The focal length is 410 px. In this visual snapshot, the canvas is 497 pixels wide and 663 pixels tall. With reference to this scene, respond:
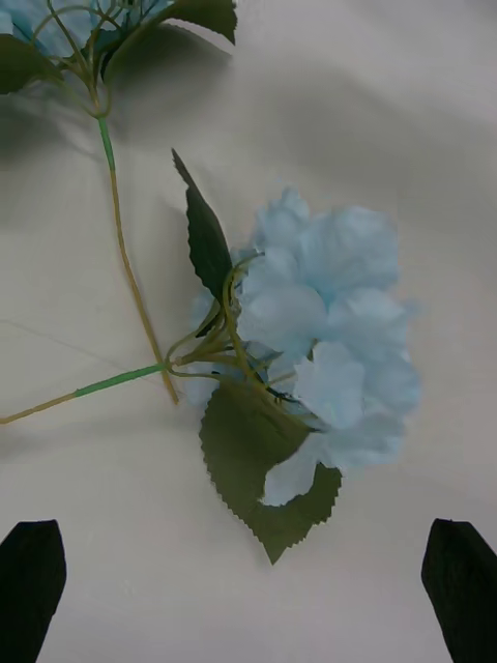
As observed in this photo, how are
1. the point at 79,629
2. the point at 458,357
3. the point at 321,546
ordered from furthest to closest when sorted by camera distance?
the point at 458,357 → the point at 321,546 → the point at 79,629

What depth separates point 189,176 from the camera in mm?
266

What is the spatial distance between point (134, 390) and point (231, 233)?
11.9 cm

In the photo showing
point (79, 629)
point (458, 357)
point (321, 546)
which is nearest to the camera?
point (79, 629)

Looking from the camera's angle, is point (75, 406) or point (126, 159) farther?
point (126, 159)

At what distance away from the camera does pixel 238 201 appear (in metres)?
0.275

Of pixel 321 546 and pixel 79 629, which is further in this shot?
pixel 321 546

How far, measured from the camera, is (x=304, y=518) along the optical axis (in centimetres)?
24.8

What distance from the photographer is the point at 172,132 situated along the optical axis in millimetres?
272

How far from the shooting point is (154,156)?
0.874 ft

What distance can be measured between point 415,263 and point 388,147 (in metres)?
0.094

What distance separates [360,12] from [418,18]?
5.5 centimetres

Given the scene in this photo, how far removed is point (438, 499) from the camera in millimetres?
275

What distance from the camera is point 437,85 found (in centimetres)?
33.3

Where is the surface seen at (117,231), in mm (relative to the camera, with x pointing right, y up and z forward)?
(-80, 63, 253)

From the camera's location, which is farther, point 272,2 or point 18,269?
point 272,2

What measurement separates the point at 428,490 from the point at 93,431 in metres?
0.221

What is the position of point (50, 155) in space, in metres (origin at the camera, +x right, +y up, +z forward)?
(-0.122, 0.110, 0.251)

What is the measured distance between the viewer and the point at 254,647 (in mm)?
234

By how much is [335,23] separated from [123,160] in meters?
0.209

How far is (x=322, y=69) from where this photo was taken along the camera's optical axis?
0.308 m

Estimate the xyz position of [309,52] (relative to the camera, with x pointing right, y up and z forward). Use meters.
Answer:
(0.048, 0.215, 0.308)

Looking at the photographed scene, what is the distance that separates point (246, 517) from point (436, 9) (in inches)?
17.05
